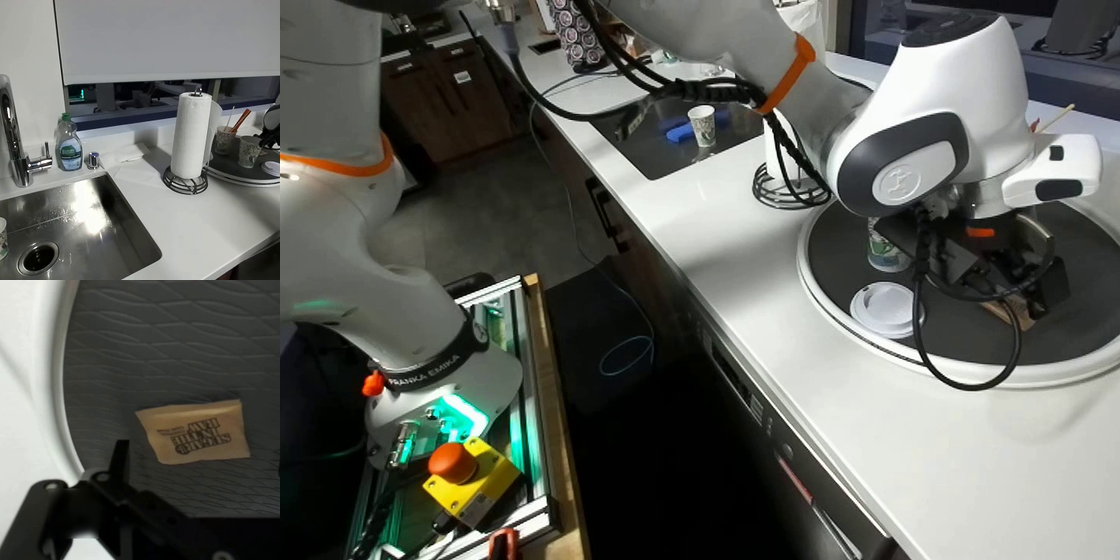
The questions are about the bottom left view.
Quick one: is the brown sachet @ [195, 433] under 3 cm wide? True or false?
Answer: False
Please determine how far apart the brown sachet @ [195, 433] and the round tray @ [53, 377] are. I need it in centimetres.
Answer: 9.1 cm
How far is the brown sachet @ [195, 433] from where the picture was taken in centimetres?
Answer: 18.1 cm
